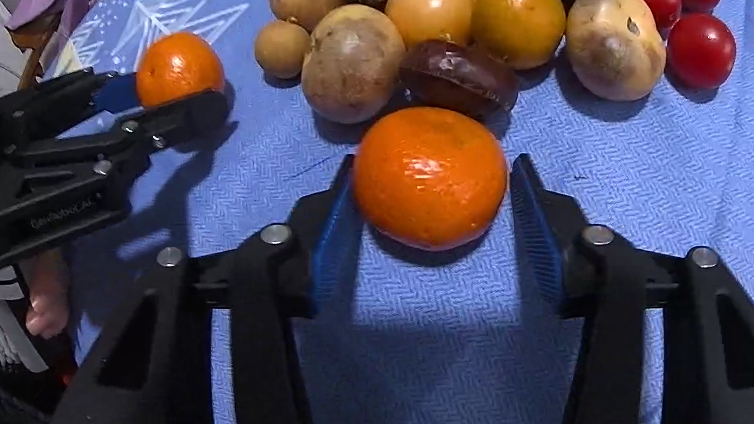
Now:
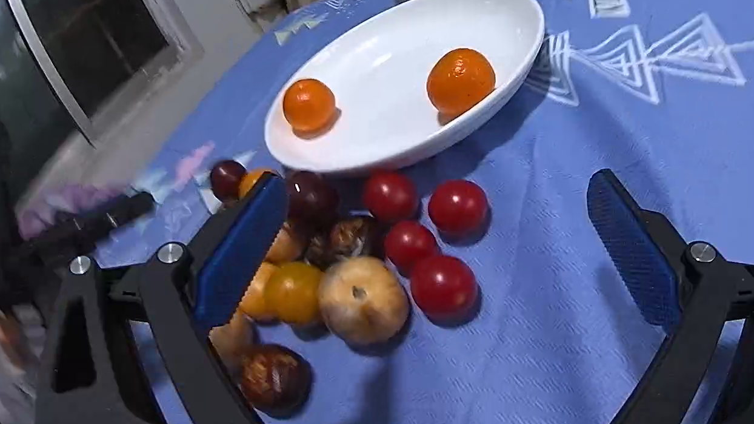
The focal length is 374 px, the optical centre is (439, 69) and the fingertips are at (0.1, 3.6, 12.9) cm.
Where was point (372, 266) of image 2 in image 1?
[641, 4]
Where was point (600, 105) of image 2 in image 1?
out of view
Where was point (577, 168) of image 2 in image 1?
out of view
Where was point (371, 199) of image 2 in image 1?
out of view
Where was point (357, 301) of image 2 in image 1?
[632, 35]
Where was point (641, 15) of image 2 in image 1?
out of view
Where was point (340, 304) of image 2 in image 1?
[614, 32]
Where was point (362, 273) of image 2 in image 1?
[637, 6]
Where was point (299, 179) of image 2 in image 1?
out of view
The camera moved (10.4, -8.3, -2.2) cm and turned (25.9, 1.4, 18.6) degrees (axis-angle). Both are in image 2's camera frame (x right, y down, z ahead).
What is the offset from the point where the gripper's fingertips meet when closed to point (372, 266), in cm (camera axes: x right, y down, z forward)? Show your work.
Match in image 1: (641, 4)
Lens distortion: too large to triangulate
Estimated depth ≈ 15.5 cm
Right of the camera ≈ -3.1 cm
Down from the camera ≈ 9.2 cm
From the fingertips = (right, down, depth) - fingertips = (-3.1, 9.2, 15.5) - (0.1, 3.6, 12.9) = (-3.2, 5.6, 2.6) cm
If I closed now, would that point be between the fingertips? no
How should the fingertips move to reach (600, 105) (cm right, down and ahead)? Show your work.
Match in image 1: out of view, so can't triangulate
Estimated depth ≈ 20.8 cm
Right of the camera ≈ 9.6 cm
Down from the camera ≈ 2.2 cm
From the fingertips = (right, down, depth) - fingertips = (9.6, 2.2, 20.8) - (0.1, 3.6, 12.9) = (9.5, -1.4, 7.9) cm
If I closed now, would that point be between the fingertips? no
